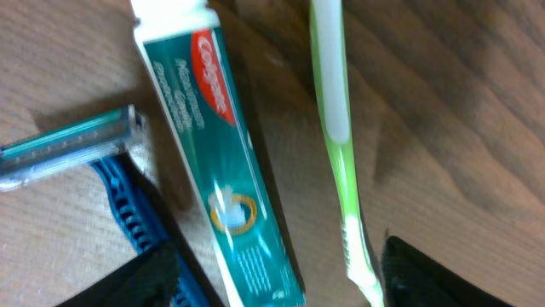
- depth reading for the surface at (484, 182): 127 mm
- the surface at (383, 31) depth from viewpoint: 96 mm
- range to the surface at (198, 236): 116 mm
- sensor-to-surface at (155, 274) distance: 79 mm
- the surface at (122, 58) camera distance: 89 mm
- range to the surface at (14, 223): 102 mm
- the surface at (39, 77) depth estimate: 87 mm
